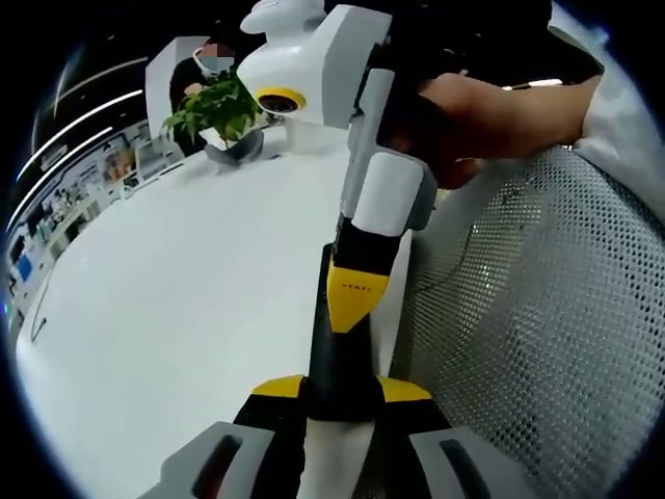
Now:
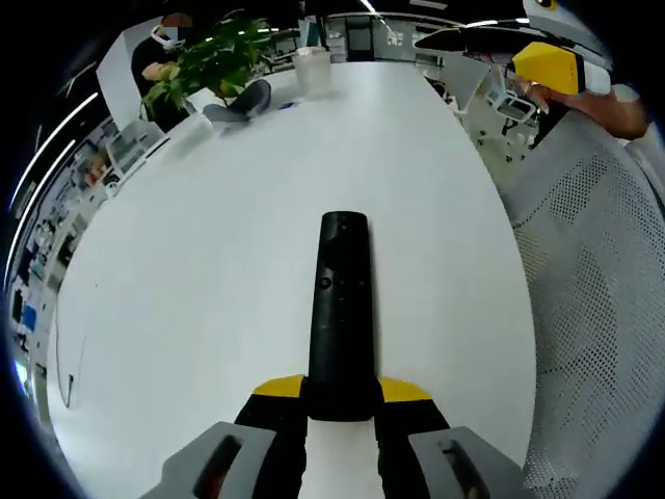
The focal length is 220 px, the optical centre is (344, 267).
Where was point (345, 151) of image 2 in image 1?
[285, 200]
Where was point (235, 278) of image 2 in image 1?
[166, 276]
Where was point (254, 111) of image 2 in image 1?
[246, 158]
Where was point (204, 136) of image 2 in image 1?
[205, 171]
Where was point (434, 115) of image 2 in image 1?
hidden
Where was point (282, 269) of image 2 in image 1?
[191, 277]
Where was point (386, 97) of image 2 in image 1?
hidden
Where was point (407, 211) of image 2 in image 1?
[297, 250]
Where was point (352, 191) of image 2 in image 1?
[266, 231]
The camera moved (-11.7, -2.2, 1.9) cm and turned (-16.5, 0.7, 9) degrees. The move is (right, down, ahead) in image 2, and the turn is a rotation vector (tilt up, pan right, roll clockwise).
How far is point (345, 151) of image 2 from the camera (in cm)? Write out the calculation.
Match in image 1: (285, 200)
Lens distortion: too large to triangulate
Depth: about 25.6 cm
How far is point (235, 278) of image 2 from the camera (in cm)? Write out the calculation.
Match in image 1: (166, 276)
Lens distortion: too large to triangulate
Depth: about 17.4 cm
